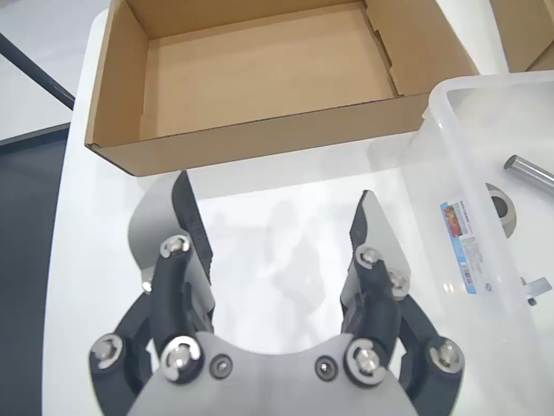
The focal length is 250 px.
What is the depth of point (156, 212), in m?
0.100
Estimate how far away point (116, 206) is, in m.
0.258
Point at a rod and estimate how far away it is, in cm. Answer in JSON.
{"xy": [529, 172], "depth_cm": 21.8}
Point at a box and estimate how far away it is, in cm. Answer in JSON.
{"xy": [276, 32], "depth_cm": 31.2}
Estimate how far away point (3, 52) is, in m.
0.342
